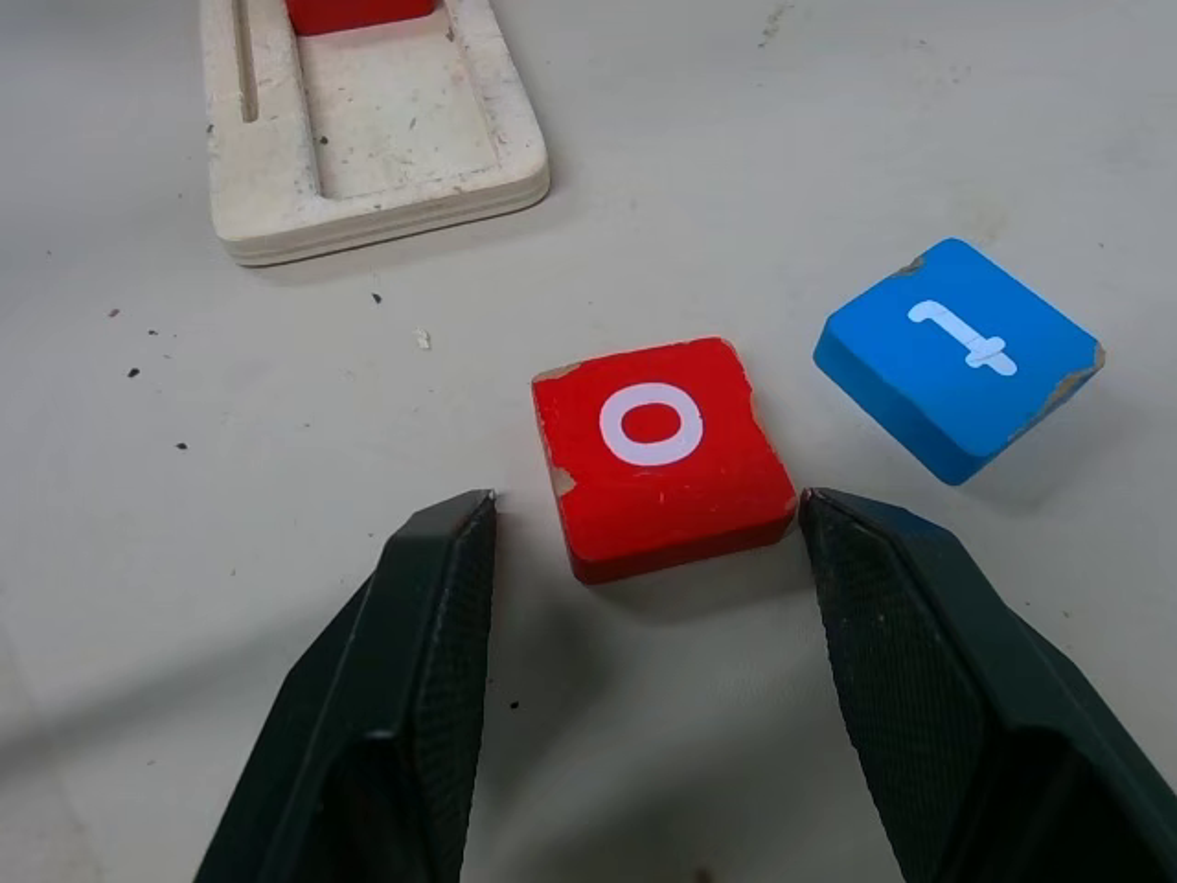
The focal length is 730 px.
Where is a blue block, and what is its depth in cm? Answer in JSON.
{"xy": [949, 350], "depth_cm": 11.5}
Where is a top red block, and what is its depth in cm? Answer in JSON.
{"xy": [668, 473], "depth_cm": 10.2}
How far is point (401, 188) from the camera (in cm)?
13.9
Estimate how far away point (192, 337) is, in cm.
13.1
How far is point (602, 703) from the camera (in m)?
0.098
